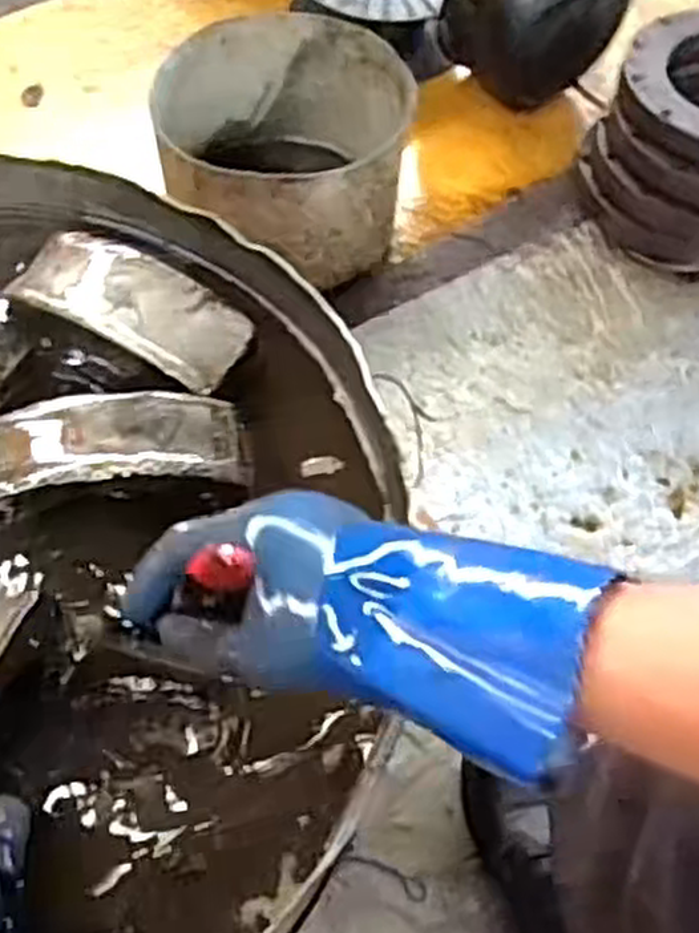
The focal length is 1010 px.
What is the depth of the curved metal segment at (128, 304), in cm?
65.0
